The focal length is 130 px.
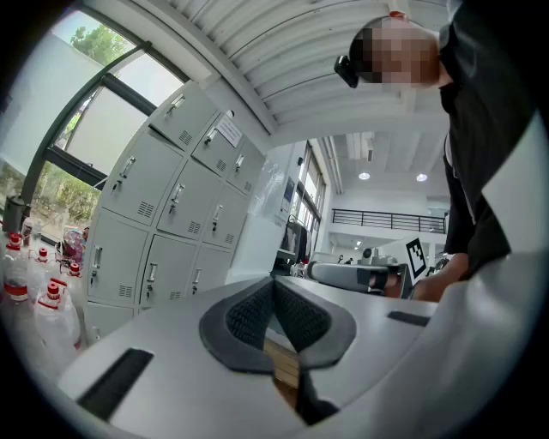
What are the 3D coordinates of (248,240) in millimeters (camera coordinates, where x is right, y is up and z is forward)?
(-204, -192, 1032)

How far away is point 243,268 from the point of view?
3.304 ft

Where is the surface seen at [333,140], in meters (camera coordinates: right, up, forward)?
(2.163, 2.789, 4.032)

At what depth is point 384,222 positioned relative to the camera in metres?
4.95

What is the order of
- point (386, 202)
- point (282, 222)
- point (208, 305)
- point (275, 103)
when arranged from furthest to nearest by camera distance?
point (386, 202) > point (282, 222) > point (275, 103) > point (208, 305)

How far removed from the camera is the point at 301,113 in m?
1.57

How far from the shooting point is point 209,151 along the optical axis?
731mm

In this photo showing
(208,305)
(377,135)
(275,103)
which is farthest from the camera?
(377,135)

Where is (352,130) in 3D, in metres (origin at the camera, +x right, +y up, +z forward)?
(0.971, 1.069, 1.276)

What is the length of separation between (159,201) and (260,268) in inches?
39.03

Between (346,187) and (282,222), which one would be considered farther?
(346,187)

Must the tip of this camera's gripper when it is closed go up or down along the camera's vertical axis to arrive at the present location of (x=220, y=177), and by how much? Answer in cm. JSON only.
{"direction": "up", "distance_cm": 32.8}

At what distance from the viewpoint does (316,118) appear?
4.882 feet

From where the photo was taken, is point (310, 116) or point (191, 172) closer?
point (191, 172)

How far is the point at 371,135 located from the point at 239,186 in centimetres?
515.7

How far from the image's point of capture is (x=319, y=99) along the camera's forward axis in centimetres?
128.5

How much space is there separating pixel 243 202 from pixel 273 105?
1.64 m

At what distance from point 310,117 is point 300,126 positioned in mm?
206

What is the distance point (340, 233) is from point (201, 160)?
6.48 metres

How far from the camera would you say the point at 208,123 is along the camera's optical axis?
2.247 feet

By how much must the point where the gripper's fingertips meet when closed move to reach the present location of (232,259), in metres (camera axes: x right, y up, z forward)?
(-0.335, -0.289, 0.880)

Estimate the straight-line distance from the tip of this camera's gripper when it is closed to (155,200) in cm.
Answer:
74.7

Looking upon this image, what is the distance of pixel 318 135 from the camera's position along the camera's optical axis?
154.6cm

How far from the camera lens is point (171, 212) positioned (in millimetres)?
595

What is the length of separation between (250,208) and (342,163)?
557.1 cm

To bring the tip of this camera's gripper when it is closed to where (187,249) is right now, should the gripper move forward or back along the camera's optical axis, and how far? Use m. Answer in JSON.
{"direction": "forward", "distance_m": 0.569}

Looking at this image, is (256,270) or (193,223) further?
(256,270)
